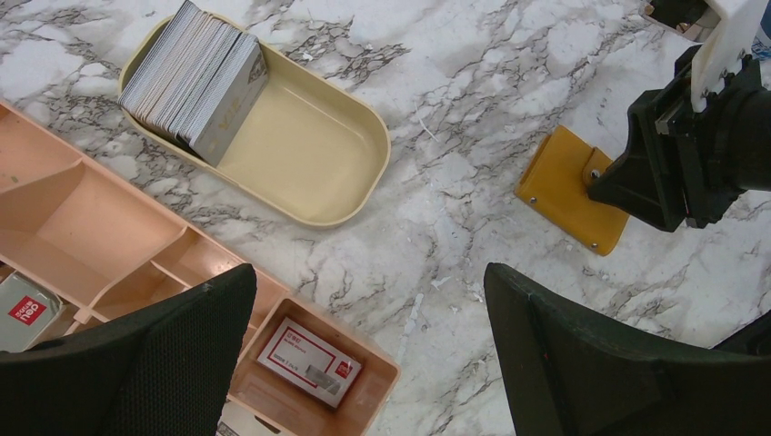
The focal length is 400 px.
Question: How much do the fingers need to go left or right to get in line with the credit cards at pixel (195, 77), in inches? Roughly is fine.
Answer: 5 in to the left

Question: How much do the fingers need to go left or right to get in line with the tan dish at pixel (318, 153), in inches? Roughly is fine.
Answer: 2 in to the left

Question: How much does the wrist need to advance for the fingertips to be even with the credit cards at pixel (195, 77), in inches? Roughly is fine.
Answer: 6 in

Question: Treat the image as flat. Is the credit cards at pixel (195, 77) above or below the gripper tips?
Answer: above

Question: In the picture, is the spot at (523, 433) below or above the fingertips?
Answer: below

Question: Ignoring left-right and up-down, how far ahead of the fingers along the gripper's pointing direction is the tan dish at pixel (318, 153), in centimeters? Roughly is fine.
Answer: 17 cm

